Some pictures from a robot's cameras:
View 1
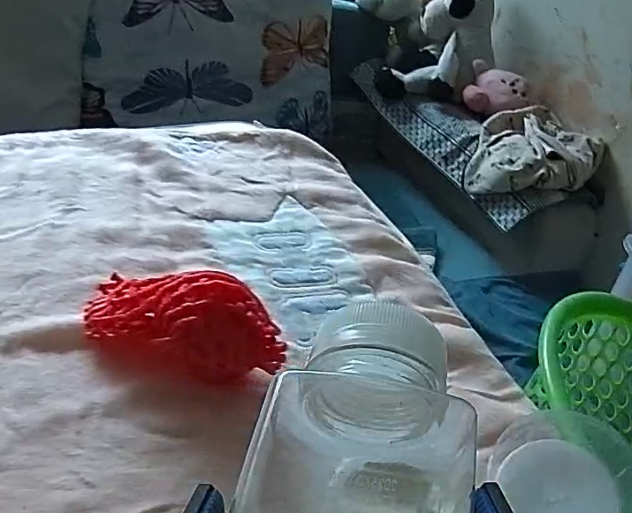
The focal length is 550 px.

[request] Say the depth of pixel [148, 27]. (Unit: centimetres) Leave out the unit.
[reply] 98.7
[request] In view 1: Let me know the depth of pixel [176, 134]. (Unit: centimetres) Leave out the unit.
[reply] 50.6
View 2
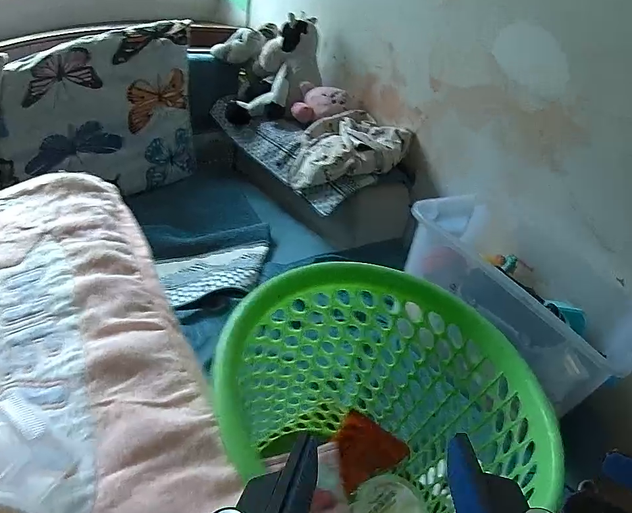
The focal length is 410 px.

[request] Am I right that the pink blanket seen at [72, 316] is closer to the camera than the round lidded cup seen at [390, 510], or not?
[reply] yes
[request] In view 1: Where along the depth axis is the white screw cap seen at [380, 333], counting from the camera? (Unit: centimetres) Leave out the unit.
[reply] 14.0
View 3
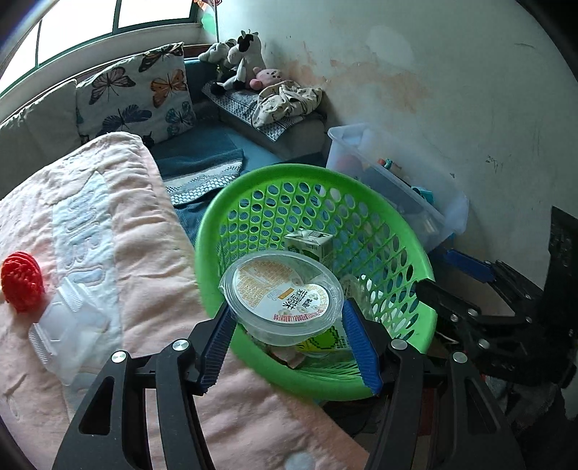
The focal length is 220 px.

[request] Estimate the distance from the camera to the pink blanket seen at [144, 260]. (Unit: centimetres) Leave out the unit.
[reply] 16.8
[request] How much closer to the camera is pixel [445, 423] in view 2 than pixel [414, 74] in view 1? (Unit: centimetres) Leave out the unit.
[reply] 88.4
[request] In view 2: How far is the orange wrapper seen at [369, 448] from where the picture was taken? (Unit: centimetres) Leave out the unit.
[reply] 40.4
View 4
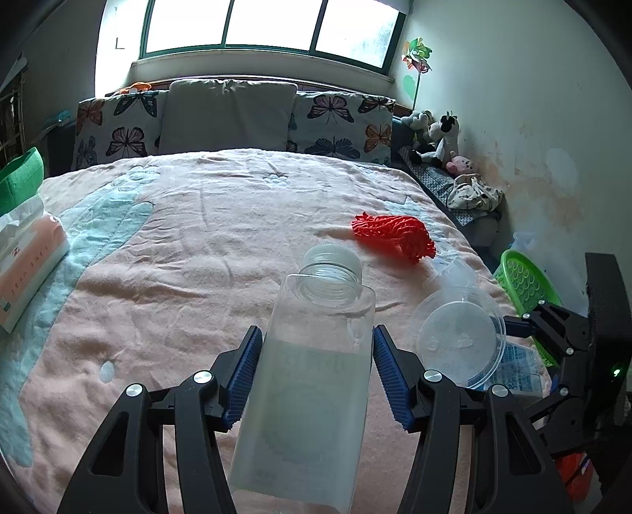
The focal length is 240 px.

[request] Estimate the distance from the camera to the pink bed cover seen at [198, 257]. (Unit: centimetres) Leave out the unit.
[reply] 23.4
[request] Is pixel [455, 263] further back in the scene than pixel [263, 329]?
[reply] yes
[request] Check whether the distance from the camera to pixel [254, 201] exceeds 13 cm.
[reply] yes
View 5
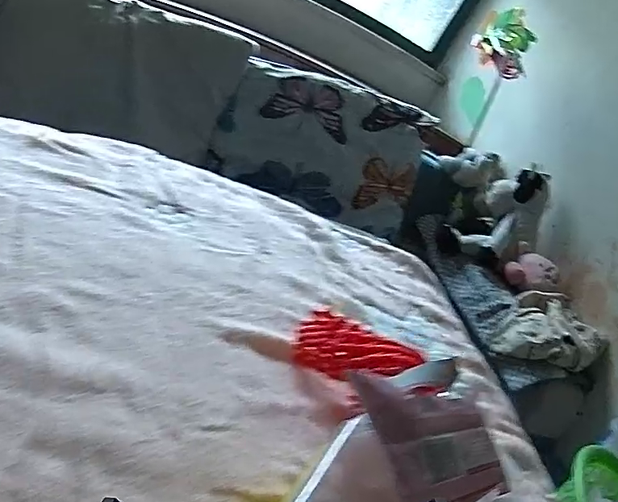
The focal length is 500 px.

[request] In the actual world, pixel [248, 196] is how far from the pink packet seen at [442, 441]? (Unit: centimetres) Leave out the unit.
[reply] 36.8
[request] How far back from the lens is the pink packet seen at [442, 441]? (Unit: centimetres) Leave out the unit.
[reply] 21.8
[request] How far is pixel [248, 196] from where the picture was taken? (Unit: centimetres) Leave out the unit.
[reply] 52.9
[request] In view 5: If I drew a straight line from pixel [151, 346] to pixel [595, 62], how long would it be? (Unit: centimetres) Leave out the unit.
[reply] 166.0
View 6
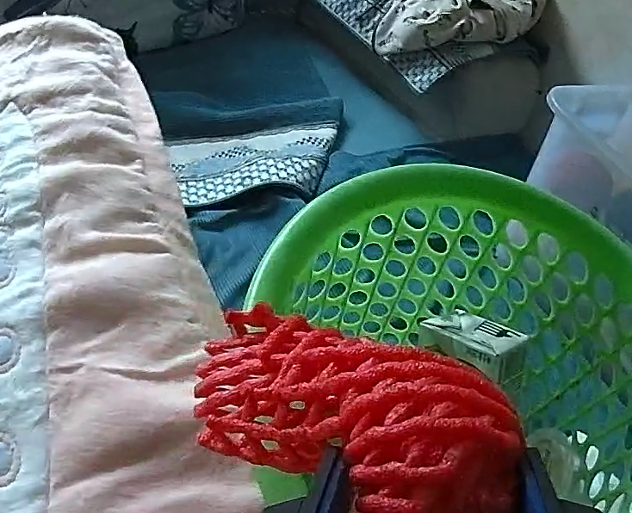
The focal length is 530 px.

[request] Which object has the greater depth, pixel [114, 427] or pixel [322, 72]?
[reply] pixel [322, 72]
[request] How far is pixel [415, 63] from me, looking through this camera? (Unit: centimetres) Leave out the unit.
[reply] 83.7
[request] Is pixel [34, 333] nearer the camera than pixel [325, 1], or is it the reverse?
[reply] pixel [34, 333]
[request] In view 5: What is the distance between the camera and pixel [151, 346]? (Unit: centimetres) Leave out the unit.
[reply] 26.3
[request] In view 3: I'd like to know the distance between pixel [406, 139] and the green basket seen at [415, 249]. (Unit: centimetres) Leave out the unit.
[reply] 60.0
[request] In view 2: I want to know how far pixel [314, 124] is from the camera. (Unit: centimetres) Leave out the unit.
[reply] 102.9
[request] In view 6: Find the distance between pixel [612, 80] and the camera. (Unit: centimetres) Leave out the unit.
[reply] 76.9
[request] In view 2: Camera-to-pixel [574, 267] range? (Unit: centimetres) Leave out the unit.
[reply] 73.3
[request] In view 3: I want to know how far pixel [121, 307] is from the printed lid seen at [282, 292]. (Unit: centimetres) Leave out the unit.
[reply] 13.5
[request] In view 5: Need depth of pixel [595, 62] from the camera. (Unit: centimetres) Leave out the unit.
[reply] 135.8
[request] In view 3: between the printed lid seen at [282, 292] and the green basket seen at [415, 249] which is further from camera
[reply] green basket
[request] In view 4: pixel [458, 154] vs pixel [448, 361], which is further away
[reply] pixel [458, 154]
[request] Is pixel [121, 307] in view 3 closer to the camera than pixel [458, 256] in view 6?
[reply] yes
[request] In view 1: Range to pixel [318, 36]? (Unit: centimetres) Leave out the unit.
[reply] 120.0
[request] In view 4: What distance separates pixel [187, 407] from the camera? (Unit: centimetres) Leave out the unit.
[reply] 5.9
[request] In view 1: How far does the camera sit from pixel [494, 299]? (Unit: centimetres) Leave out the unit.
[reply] 94.4
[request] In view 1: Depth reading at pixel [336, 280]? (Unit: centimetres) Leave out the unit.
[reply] 37.1
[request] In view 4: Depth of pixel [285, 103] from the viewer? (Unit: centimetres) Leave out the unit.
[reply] 88.2
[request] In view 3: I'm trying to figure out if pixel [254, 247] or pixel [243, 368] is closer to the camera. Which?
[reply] pixel [243, 368]
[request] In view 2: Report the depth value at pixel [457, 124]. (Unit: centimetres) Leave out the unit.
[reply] 90.9
